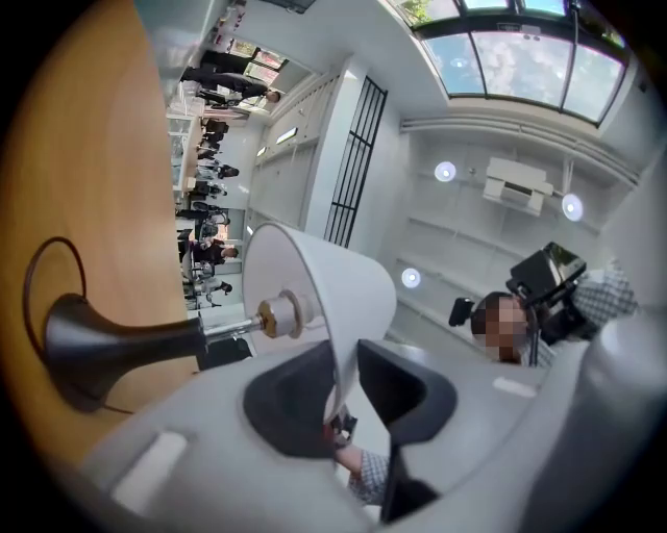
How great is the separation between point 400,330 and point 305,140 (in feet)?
21.009

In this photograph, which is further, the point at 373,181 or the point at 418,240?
the point at 418,240

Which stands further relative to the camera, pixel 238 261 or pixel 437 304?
pixel 238 261

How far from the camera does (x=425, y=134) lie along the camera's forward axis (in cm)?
360.7

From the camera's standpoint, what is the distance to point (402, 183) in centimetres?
438.8

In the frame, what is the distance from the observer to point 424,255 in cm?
485.6

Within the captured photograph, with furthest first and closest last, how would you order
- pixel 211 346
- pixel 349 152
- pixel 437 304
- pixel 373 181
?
1. pixel 437 304
2. pixel 373 181
3. pixel 349 152
4. pixel 211 346

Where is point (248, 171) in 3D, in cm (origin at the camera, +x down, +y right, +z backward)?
(-401.6, -395.9, -559.6)

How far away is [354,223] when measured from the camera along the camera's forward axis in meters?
3.750

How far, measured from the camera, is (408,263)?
207.55 inches

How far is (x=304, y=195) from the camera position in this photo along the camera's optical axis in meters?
2.985

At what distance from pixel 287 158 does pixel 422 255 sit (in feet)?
16.687

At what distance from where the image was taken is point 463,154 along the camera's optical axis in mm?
3269

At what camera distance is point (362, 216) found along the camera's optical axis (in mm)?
3819

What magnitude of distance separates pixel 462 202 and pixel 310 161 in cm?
433.5

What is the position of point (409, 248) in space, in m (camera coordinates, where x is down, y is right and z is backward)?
(-0.566, 2.383, -5.222)

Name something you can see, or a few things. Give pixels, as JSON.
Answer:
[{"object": "lampshade", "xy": [330, 284]}]

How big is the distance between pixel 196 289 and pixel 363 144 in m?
4.205
